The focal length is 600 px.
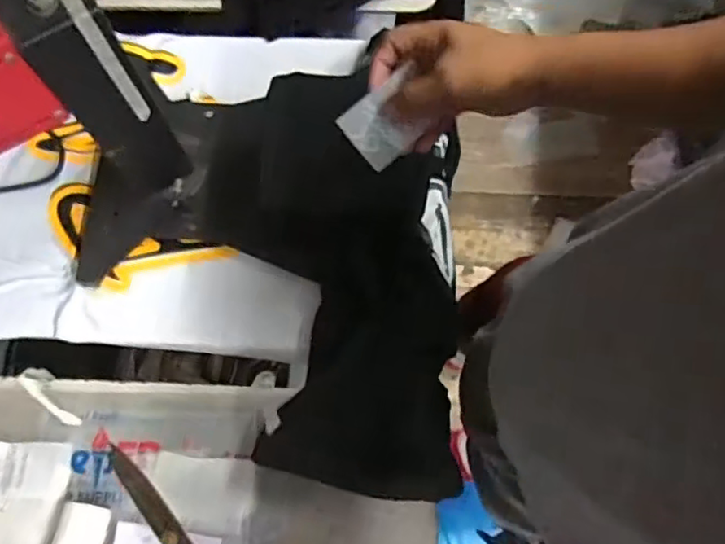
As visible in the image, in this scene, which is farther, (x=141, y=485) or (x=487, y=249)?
(x=487, y=249)

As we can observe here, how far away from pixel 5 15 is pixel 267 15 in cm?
36.5

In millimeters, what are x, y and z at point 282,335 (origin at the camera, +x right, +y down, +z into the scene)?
(-91, 72, 676)

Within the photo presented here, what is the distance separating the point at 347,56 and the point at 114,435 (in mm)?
555

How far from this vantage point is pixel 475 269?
60.35 inches

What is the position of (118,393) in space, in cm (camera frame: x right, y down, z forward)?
(-26.9, 13.4, 65.2)

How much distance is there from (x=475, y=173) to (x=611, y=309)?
1.332 m

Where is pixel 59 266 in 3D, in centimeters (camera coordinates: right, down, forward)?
(-35.3, -0.6, 68.8)

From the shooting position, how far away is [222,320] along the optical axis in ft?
2.221

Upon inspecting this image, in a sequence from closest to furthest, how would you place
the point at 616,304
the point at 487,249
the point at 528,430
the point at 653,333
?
the point at 653,333, the point at 616,304, the point at 528,430, the point at 487,249

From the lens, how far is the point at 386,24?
2.637 ft

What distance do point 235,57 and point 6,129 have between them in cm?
36.8

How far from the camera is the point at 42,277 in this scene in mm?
684

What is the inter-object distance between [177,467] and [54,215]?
33.3cm

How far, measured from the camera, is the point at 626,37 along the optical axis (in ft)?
1.413

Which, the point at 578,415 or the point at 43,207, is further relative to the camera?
the point at 43,207

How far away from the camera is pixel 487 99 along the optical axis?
479 millimetres

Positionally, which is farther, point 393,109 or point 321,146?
point 321,146

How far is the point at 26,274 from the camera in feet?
2.246

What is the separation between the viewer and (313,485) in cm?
62.8

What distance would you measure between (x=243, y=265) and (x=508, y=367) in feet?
1.135

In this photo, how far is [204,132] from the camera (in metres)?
0.710

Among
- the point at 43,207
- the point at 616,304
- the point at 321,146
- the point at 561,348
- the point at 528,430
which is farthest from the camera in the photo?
the point at 43,207
